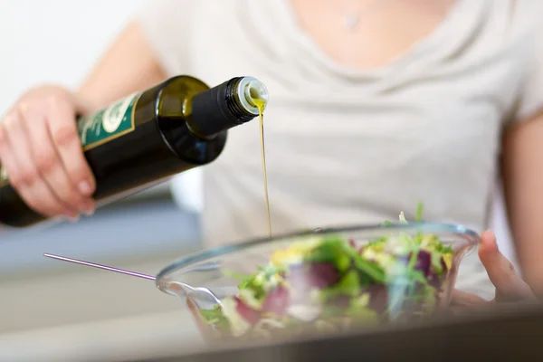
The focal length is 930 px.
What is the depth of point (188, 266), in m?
0.73
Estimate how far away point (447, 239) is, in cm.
71.7
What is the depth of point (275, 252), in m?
0.69
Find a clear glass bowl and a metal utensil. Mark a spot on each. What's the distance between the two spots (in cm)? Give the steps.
Clear glass bowl: pixel (319, 280), depth ≈ 68.5 cm
Metal utensil: pixel (172, 286), depth ≈ 75.3 cm
Gap across the image ≈ 11.6 cm
Depth gap = 75.3 − 68.5 = 6.8 cm
Straight-line distance = √(gap across the image² + depth gap²) = √(11.6² + 6.8²) = 13.4 cm
